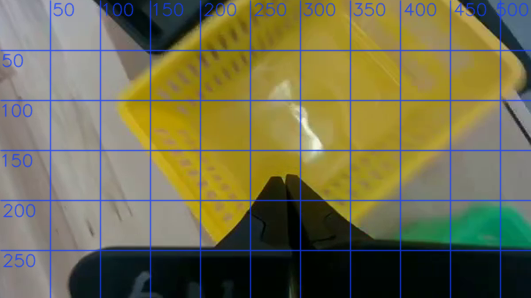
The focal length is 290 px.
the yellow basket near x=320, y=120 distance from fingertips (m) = 0.11
